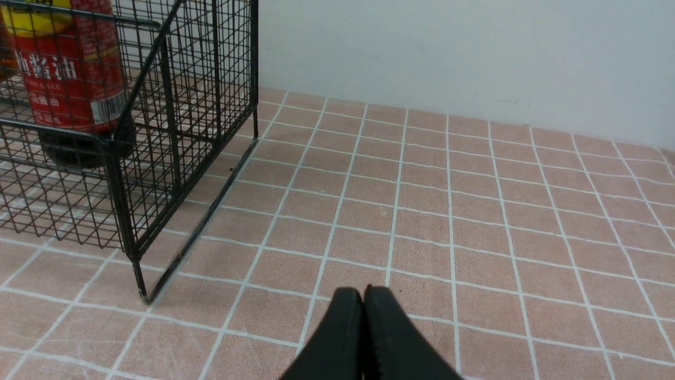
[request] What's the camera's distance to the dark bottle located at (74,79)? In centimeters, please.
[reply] about 31.7 cm
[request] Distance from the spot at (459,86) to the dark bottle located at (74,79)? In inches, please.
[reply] about 16.3 in
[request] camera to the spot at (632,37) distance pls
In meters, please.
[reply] about 0.520 m
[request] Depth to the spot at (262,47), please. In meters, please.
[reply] about 0.581 m
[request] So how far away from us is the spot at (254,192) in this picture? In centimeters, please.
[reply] about 43.0 cm
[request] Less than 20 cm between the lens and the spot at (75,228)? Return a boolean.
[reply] false
